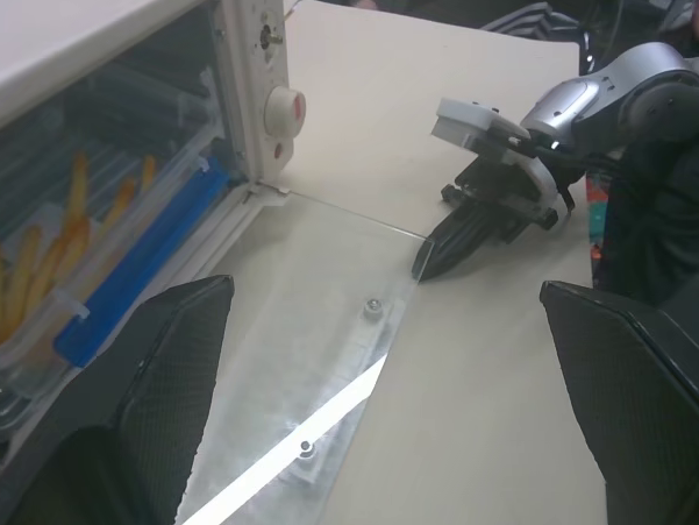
> Checking: how far is pixel (498,215) from my camera right now? (in m) Digits only.
0.351
> Which lies at a shorter distance from the camera: pixel (377,510) or pixel (286,395)?
pixel (377,510)
> distance camera pixel (513,243)
(in m) Digits only.
0.355
> What's the camera's distance to pixel (501,495)? (in m) Digits only.
0.239
> Find the distance between pixel (314,432) and the camera. (in m) Digits only.
0.262
> Find the depth of pixel (497,254). (in m) Digits only.
0.348
